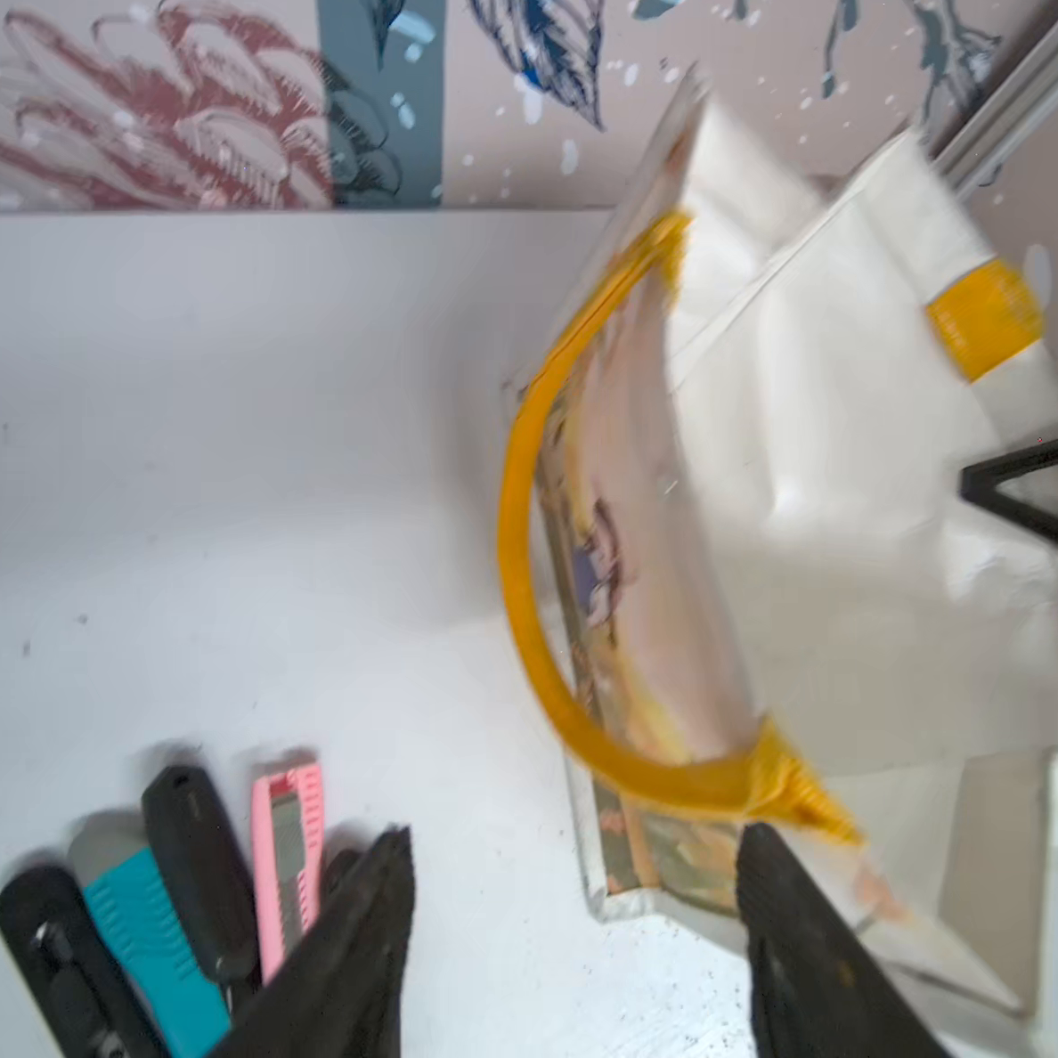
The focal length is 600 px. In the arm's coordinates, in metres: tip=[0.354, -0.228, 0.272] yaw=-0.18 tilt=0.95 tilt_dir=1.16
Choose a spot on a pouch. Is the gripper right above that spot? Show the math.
Pouch: pixel (828, 451)
Spot straight below the gripper: (421, 829)
Error right in the image ≈ 0.143 m
Error up in the image ≈ 0.140 m
Image right, in the arm's axes = (cos(yaw), sin(yaw)) = (cos(-0.18), sin(-0.18)) = (0.984, -0.179)
Image up, in the arm's axes = (-sin(yaw), cos(yaw)) = (0.179, 0.984)
Move = error right * image right + error up * image up = 0.143 * (0.984, -0.179) + 0.140 * (0.179, 0.984) = (0.166, 0.112) m
Target = tip + move = (0.354, -0.228) + (0.166, 0.112) = (0.520, -0.116) m
Length of the move = sqrt(0.166^2 + 0.112^2) = 0.200 m
Lined up (within 0.02 m)? 0.200 >= 0.02, so no
